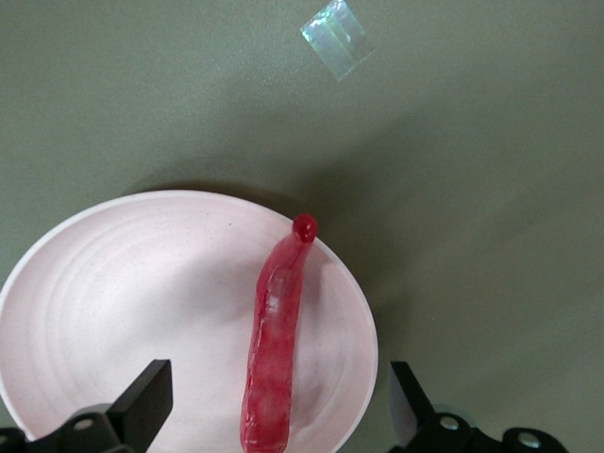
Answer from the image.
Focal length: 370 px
Depth-wise, along the approach, the chili pepper lies in front of the fingers by 1.1in.
In the wrist camera image, pointing straight at the pink plate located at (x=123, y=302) requires the gripper to move up.
The lateral shift required before the jaws line up with the chili pepper is 0.2in to the left.
